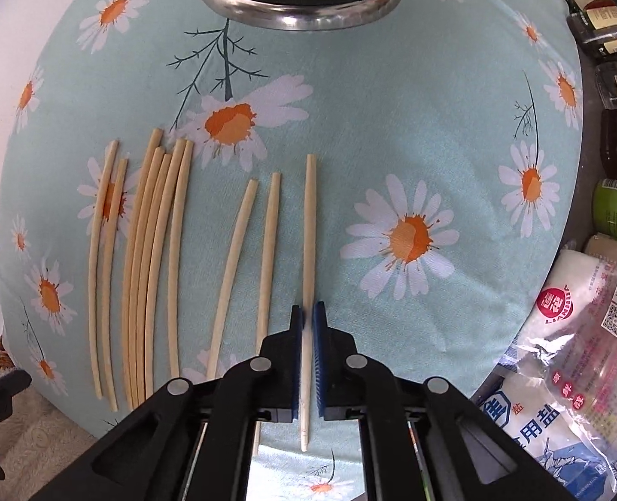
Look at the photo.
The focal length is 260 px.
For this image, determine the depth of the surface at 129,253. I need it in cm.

10.2 centimeters from the camera.

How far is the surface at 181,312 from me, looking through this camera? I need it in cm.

The depth is 11.2 centimeters.

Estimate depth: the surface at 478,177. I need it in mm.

The surface at 478,177 sits about 111 millimeters away.

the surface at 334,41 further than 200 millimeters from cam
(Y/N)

N

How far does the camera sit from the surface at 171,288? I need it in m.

Close to 0.109 meters.

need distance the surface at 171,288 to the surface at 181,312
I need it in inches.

About 0.5 inches, straight-line.

